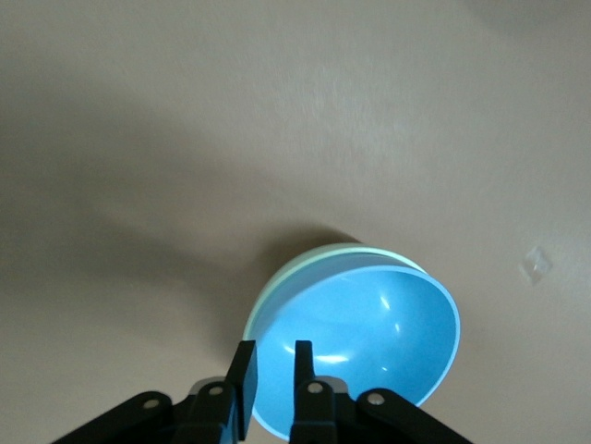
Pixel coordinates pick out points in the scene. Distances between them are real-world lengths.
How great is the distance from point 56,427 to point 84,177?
19.4 centimetres

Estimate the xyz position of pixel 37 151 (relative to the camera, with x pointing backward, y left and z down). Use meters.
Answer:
(-0.213, 0.157, -0.045)

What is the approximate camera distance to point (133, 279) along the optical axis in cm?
24.5

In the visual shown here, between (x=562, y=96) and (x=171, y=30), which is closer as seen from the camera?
(x=171, y=30)

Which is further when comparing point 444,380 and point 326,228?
point 444,380

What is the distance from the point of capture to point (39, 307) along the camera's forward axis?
0.787ft

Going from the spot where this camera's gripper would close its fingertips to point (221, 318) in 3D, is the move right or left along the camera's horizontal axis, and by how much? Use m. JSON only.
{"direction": "left", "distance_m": 0.047}

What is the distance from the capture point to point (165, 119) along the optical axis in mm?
220

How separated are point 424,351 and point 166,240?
189 millimetres

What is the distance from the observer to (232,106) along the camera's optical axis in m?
0.23

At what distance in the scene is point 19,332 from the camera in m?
0.24

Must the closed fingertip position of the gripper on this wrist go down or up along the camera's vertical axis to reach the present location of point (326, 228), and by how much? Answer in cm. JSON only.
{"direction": "up", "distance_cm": 6.1}

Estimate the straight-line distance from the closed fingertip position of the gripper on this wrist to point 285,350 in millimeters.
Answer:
89

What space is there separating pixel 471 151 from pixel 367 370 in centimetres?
17.6

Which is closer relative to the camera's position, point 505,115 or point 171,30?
point 171,30

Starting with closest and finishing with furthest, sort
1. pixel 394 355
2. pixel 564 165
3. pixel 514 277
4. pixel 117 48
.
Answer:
pixel 117 48 < pixel 394 355 < pixel 564 165 < pixel 514 277

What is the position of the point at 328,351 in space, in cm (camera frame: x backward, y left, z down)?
(-26.3, -2.2, 9.2)

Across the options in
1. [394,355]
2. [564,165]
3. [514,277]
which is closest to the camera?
[394,355]

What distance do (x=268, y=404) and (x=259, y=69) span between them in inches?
7.99

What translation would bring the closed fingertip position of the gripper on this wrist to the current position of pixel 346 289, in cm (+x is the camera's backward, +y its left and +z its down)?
(-9.1, -4.5, -1.7)

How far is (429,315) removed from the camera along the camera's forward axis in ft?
0.77

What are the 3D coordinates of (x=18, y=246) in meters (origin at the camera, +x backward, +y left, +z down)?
(-0.227, 0.179, 0.013)

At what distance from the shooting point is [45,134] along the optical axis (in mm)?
212

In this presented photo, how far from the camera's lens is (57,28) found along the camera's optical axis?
198 millimetres

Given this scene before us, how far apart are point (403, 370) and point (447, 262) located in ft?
0.30

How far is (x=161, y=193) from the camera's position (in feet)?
0.76

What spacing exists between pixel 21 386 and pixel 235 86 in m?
0.26
